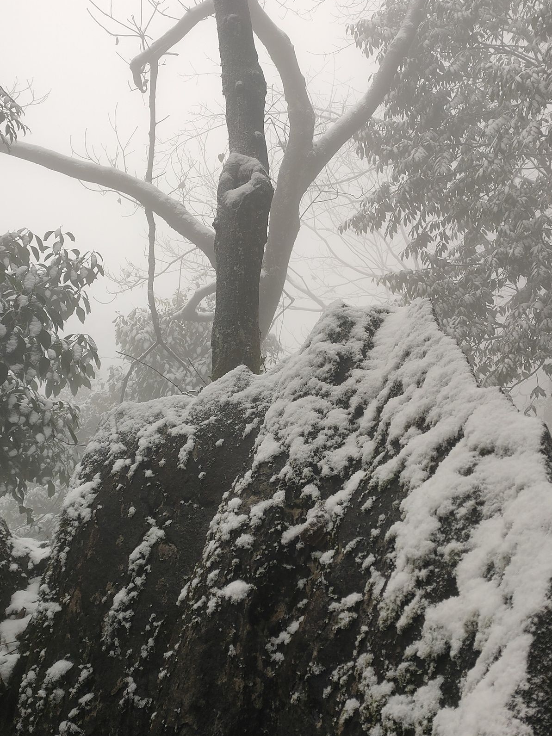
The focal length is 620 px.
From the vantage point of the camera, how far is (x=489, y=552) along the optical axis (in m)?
1.07

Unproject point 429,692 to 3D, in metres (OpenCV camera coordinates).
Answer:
(0.26, 0.55, 1.02)

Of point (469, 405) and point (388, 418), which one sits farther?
point (388, 418)

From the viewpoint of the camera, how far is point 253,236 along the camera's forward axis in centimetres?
351

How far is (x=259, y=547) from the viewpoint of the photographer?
160cm

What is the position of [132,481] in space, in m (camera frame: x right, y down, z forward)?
(-0.52, 0.41, 2.27)

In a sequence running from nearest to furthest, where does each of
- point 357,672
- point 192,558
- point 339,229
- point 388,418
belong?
point 357,672, point 388,418, point 192,558, point 339,229

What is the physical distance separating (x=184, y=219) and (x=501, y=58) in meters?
4.75

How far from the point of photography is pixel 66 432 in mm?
6432

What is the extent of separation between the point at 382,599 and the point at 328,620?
201 mm

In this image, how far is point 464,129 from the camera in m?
8.42

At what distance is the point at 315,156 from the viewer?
6.52 m

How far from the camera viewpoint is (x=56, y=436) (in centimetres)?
535

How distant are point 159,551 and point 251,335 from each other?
1655mm

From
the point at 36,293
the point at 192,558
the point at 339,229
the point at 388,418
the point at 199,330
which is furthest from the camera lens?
the point at 199,330

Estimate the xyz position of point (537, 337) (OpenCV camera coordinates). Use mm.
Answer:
(3033, -358, 6980)

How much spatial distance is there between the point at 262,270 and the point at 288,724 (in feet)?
17.2

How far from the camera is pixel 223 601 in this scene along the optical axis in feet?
5.15

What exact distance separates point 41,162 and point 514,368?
21.1 feet

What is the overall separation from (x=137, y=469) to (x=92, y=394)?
13.9 meters

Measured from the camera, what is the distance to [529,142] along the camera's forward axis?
7.32 meters

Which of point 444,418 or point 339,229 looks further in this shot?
point 339,229
